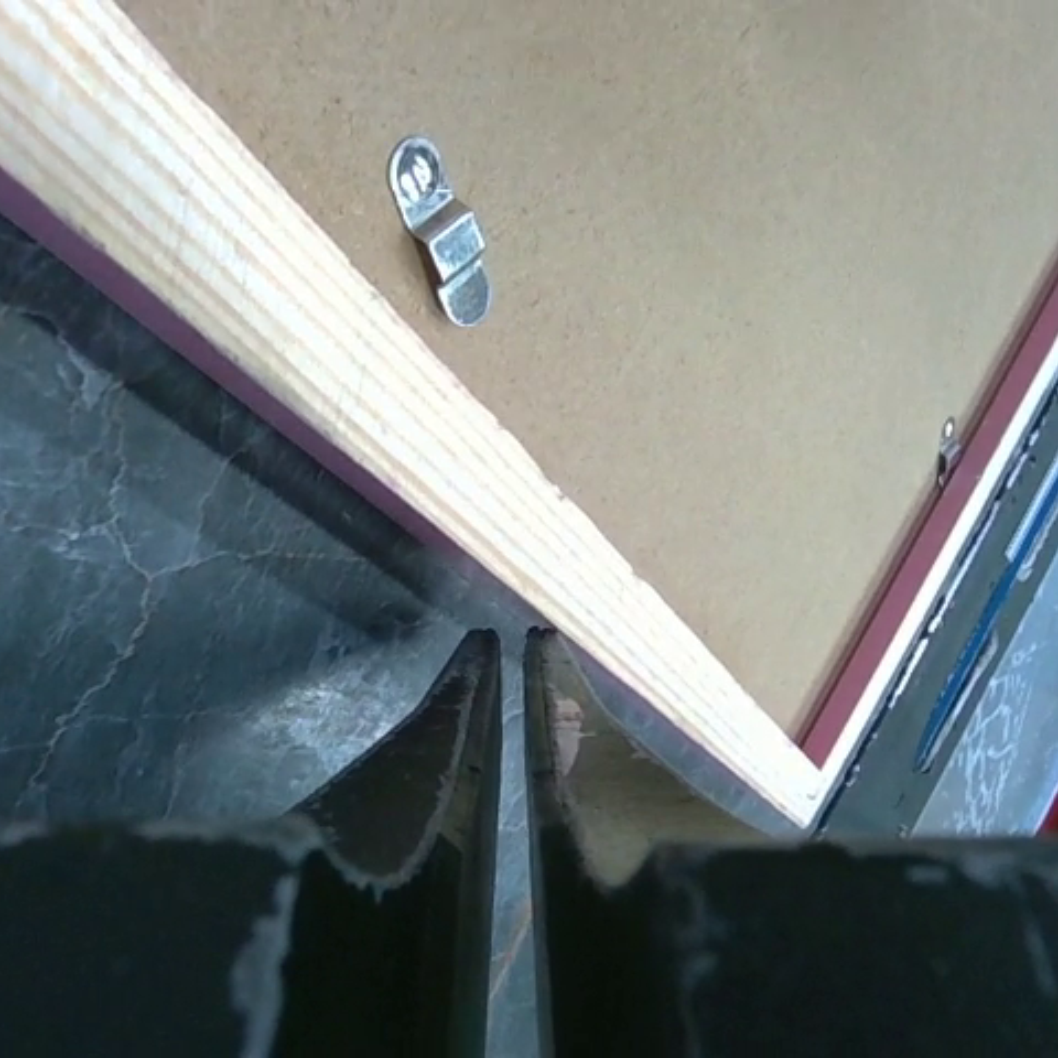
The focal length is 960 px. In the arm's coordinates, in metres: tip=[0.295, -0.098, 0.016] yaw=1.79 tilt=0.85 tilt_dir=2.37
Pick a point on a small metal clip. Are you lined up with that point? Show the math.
Small metal clip: at (446, 225)
Spot straight below the gripper: (462, 624)
Offset right in the image ~ -0.010 m
Offset up in the image ~ 0.065 m
Image right, in the arm's axes = (cos(yaw), sin(yaw)) = (cos(1.79), sin(1.79)) = (-0.217, 0.976)
Image up, in the arm's axes = (-sin(yaw), cos(yaw)) = (-0.976, -0.217)
Move = offset right * image right + offset up * image up = -0.010 * (-0.217, 0.976) + 0.065 * (-0.976, -0.217) = (-0.061, -0.024) m
New position = tip + move = (0.295, -0.098) + (-0.061, -0.024) = (0.234, -0.122) m
Distance to move = sqrt((-0.061)**2 + (-0.024)**2) = 0.066 m
Lined up (within 0.02 m)? 0.066 >= 0.02, so no
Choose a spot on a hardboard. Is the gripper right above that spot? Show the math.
Hardboard: at (776, 186)
Spot straight below the gripper: (462, 624)
Offset right in the image ~ 0.071 m
Offset up in the image ~ 0.062 m
Image right, in the arm's axes = (cos(yaw), sin(yaw)) = (cos(1.79), sin(1.79)) = (-0.217, 0.976)
Image up, in the arm's axes = (-sin(yaw), cos(yaw)) = (-0.976, -0.217)
Move = offset right * image right + offset up * image up = 0.071 * (-0.217, 0.976) + 0.062 * (-0.976, -0.217) = (-0.076, 0.056) m
New position = tip + move = (0.295, -0.098) + (-0.076, 0.056) = (0.219, -0.042) m
Distance to move = sqrt((-0.076)**2 + 0.056**2) = 0.094 m
Lined up (within 0.02 m)? 0.094 >= 0.02, so no
